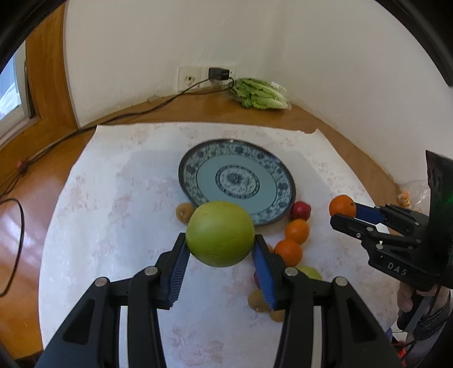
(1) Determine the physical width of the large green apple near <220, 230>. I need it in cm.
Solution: 4.4 cm or so.
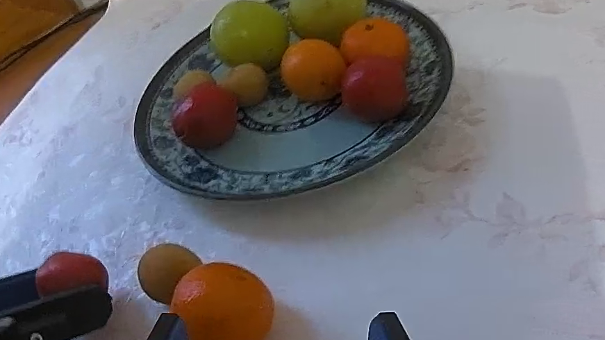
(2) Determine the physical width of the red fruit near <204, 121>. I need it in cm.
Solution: 3.4 cm or so.
